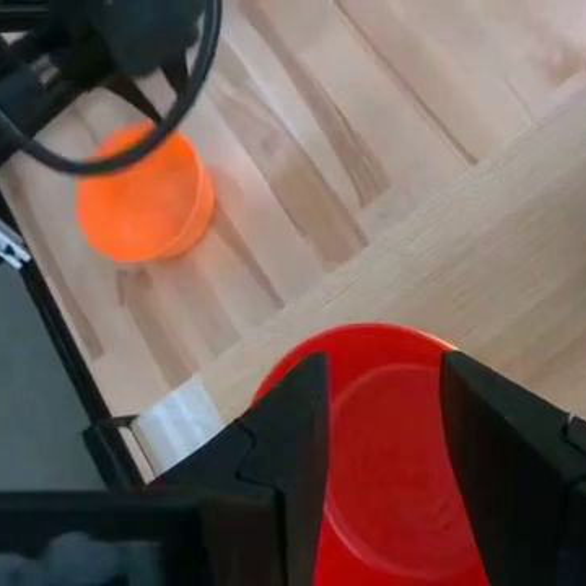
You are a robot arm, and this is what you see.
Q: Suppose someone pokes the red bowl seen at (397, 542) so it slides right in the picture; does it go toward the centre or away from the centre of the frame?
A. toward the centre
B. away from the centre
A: B
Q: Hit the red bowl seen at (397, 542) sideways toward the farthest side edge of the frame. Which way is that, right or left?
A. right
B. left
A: B
